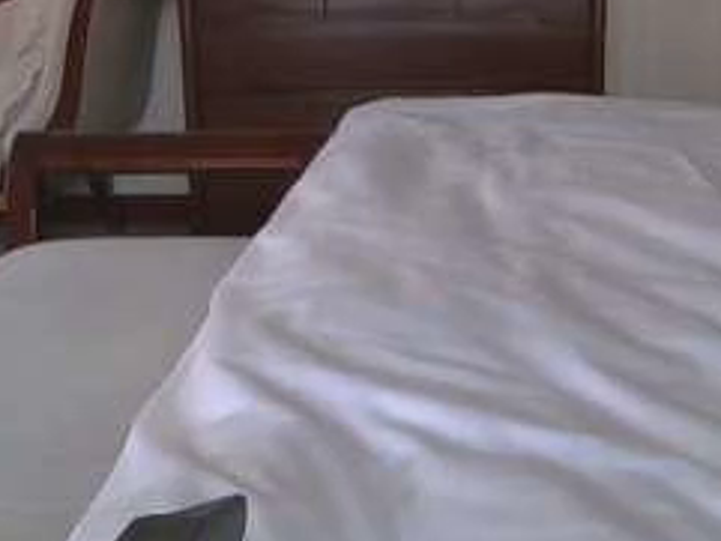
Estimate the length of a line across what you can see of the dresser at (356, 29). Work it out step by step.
Real size ~ 113.3 cm
Edge pixels: (182, 34), (601, 23)
Size in the image = sqrt((601 - 182)**2 + (34 - 23)**2) = 419 px
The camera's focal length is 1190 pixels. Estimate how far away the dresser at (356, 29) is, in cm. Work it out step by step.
Depth = focal length * real size / size in the image = 1190 * 113.3 / 419 = 321.8 cm
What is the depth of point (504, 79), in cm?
322.8
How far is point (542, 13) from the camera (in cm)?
318.7
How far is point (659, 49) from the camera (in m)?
3.68
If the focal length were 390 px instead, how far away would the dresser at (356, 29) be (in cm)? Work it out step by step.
Depth = focal length * real size / size in the image = 390 * 113.3 / 419 = 105.5 cm
